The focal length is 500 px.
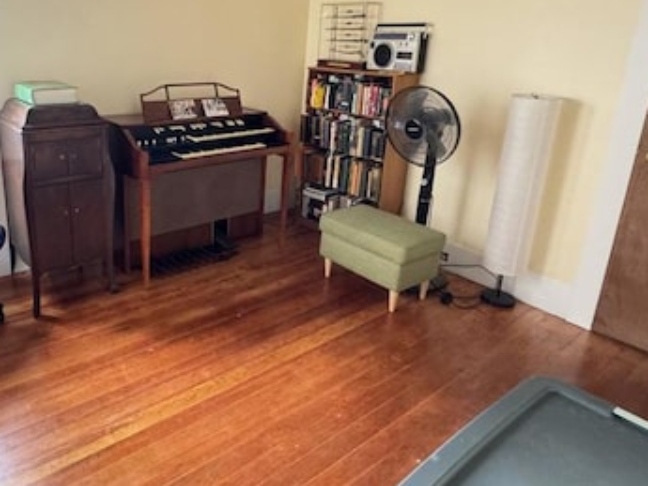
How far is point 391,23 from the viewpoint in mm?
3320

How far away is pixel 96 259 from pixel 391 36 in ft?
7.57

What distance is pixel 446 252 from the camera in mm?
3463

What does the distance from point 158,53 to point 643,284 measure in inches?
114

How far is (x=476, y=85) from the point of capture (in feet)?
10.2

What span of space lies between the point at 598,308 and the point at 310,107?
6.90 feet

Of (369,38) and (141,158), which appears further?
(369,38)

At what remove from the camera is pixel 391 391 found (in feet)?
7.51

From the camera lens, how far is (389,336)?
2663 mm

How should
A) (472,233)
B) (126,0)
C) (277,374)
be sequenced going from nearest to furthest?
(277,374) < (126,0) < (472,233)

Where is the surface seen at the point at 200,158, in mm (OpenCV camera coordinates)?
(-719, -487, 2754)

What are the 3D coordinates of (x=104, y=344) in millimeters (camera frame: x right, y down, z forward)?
(-1033, 473, 2254)

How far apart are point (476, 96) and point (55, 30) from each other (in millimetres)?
2481

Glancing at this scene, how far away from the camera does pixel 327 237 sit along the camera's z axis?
3.01 metres

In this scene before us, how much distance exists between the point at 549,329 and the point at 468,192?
34.5 inches

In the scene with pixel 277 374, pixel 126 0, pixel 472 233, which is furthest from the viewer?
pixel 472 233

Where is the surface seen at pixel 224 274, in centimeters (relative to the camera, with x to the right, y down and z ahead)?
(-62, 19, 302)

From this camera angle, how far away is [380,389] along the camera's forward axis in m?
2.29

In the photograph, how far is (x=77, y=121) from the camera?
220 cm

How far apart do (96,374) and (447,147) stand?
7.04 ft

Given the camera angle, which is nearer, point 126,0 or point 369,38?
point 126,0

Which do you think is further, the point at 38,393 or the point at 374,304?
the point at 374,304

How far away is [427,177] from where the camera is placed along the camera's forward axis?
3099 mm
